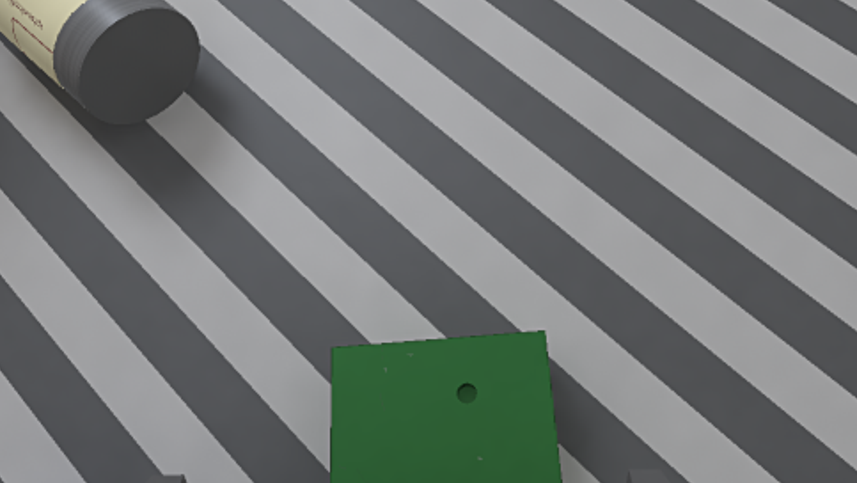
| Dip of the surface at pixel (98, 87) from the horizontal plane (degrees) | 90 |
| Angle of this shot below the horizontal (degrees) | 68 |
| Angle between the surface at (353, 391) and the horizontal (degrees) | 0 |
